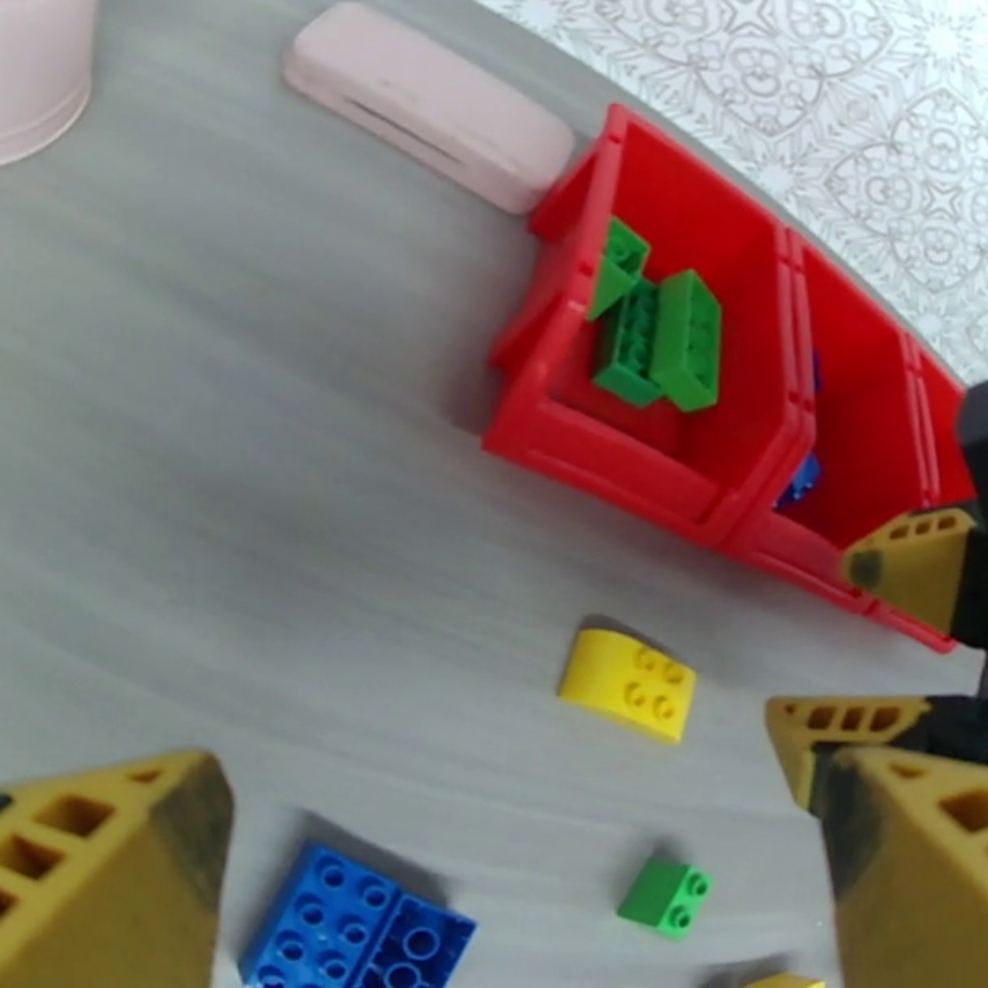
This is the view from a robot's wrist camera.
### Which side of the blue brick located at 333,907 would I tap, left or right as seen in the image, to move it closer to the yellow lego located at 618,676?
left

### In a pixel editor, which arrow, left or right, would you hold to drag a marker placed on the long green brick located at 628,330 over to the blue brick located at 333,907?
left

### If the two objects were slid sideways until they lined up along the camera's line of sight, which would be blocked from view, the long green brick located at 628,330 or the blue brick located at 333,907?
the long green brick

